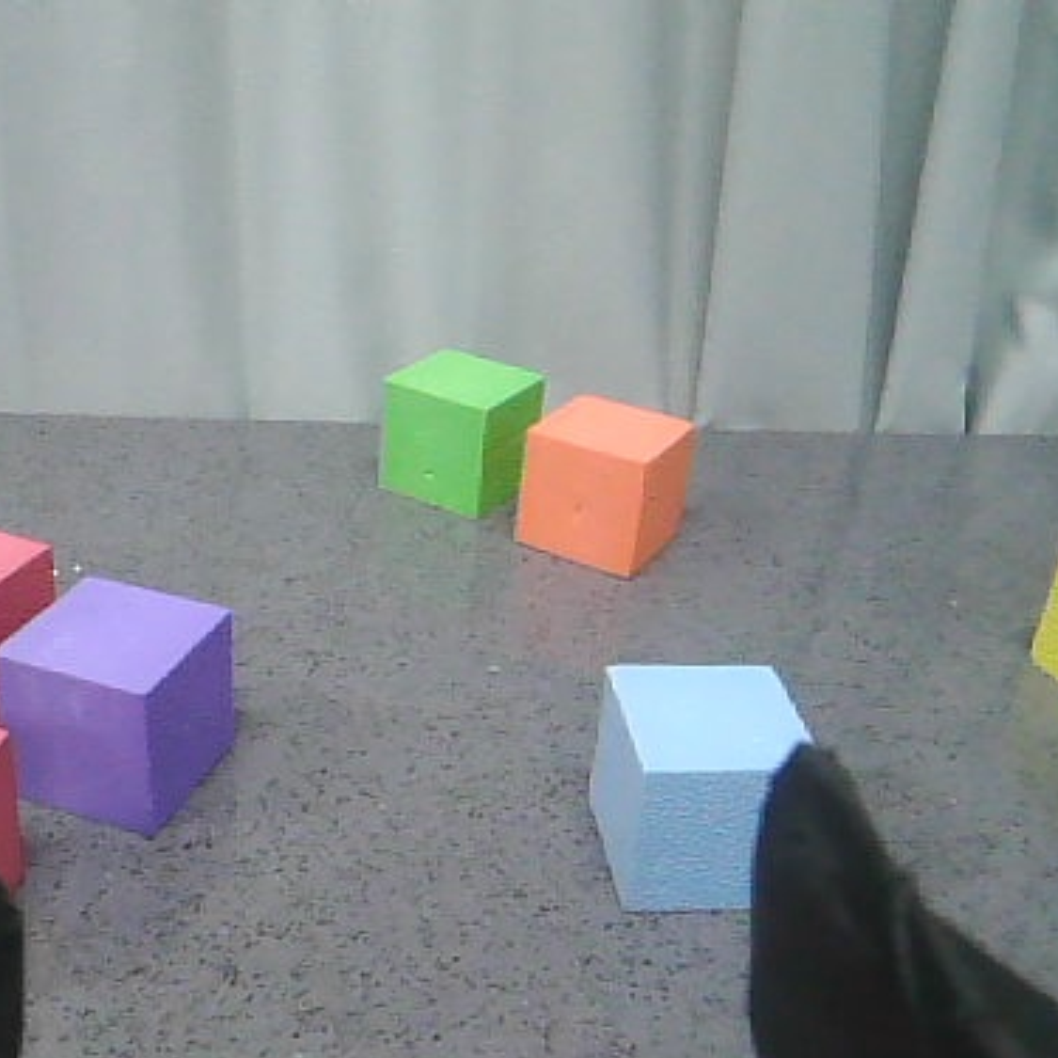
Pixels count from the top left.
Wider than 7.6 inches? I mean the orange cube @ [605, 481]. True or false? Answer: false
